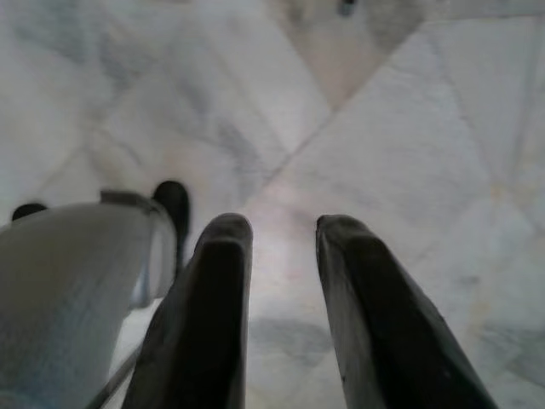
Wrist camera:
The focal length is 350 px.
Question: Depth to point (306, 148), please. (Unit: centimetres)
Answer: 62.0

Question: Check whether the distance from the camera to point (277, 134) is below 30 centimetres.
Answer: no

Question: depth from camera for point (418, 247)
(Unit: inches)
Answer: 26.2

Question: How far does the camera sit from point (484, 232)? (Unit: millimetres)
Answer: 675

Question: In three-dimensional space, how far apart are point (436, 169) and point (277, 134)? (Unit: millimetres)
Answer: 310

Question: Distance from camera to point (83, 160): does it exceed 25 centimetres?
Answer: yes

